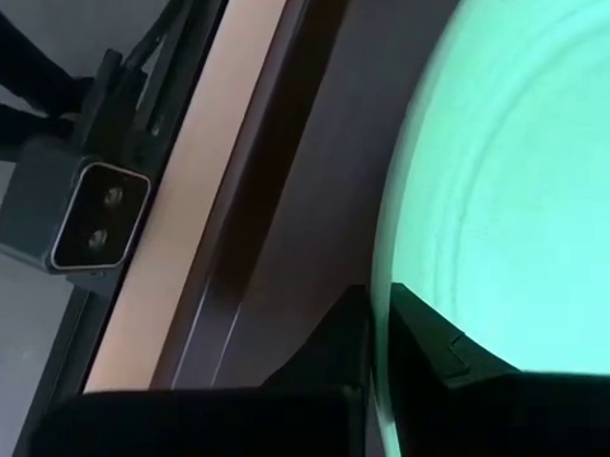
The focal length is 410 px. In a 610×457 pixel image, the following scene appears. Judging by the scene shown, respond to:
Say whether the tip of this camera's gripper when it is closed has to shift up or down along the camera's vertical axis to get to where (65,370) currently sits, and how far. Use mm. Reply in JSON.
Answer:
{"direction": "down", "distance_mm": 47}

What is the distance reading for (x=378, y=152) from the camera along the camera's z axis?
187 mm

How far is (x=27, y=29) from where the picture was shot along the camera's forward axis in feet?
0.683

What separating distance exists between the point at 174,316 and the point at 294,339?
0.054 metres

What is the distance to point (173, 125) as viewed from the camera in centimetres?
19.3

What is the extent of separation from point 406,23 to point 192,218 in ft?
0.433

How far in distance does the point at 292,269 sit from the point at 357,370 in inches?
5.08

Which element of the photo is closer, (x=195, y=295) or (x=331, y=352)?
(x=331, y=352)

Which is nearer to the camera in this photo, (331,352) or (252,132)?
(331,352)

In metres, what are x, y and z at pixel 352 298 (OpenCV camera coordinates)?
(0.011, 0.016, 0.092)

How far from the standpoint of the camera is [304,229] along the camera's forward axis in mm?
190

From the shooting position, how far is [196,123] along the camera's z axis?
0.191m

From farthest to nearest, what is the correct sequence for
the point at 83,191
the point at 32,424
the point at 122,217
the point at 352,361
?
the point at 32,424
the point at 122,217
the point at 83,191
the point at 352,361

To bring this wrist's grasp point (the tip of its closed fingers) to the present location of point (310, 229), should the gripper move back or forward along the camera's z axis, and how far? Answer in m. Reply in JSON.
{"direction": "forward", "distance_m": 0.081}

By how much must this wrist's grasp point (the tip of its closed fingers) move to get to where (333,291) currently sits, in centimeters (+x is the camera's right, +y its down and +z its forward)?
(-0.5, 1.0, 8.0)

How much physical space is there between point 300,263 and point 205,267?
4.2 cm

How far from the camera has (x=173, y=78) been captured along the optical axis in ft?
0.634

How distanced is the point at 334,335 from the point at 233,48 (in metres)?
0.157

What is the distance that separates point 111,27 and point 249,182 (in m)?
0.102

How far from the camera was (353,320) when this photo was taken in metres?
0.079

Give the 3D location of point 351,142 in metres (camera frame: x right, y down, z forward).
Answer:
(0.022, -0.039, 0.188)

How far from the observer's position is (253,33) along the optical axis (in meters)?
0.186

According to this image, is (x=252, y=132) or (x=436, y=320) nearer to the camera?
(x=436, y=320)

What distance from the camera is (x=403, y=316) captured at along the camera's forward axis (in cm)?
8.1

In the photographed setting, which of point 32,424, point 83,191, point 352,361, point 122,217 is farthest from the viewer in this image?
point 32,424

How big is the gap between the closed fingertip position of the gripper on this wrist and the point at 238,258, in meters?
0.092

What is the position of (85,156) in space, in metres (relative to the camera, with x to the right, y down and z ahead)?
(-0.077, -0.025, 0.150)
